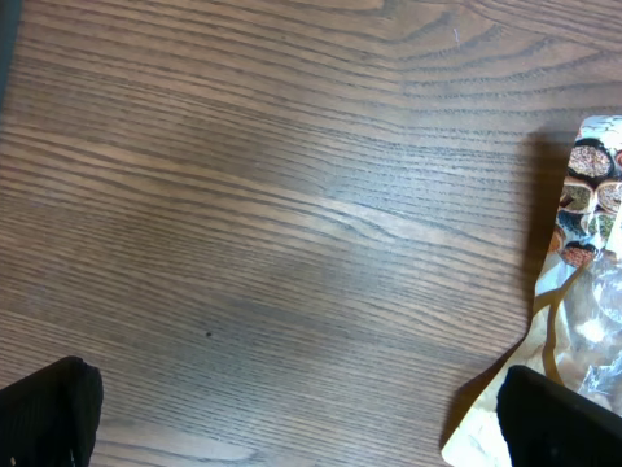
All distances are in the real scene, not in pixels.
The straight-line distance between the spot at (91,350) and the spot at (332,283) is 15.4 cm.
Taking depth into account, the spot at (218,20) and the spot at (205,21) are 0.8 cm apart.
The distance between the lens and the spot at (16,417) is 6.9 cm.
